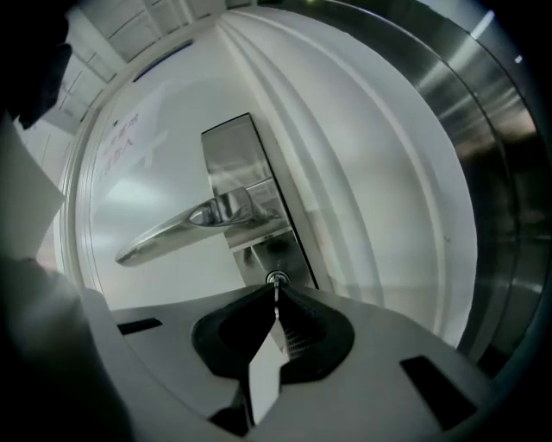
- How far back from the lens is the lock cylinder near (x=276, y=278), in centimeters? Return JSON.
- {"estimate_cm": 11.7}
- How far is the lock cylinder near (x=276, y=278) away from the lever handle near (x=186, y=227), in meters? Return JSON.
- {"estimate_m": 0.088}
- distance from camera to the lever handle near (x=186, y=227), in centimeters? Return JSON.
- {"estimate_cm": 6.6}
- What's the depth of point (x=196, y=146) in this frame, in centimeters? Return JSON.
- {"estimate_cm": 14.1}
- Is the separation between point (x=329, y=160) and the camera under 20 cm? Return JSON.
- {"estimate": true}
